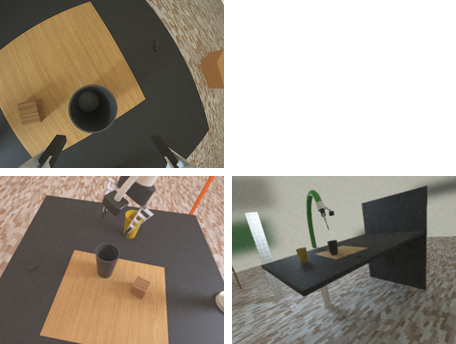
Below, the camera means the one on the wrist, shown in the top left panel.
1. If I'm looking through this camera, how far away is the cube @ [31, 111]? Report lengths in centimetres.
22.4 centimetres
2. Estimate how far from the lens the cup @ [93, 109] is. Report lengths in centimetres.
30.5 centimetres
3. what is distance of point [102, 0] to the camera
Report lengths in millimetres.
323 millimetres
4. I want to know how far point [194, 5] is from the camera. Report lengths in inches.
59.8 inches
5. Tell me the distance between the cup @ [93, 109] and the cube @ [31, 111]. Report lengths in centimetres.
15.1 centimetres
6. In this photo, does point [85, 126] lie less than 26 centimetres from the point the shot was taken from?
yes
